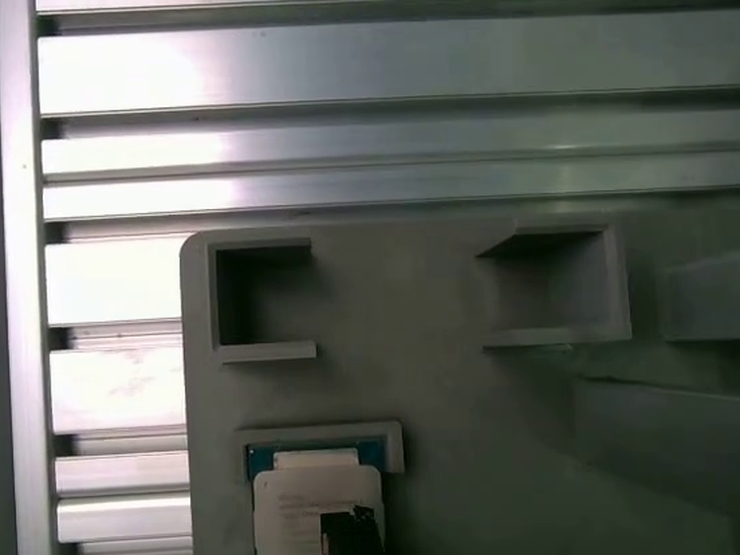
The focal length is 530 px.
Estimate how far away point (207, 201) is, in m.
0.20
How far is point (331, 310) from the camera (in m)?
0.19
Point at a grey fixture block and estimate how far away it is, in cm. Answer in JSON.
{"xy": [704, 294], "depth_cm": 17.8}
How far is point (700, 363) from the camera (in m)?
0.20
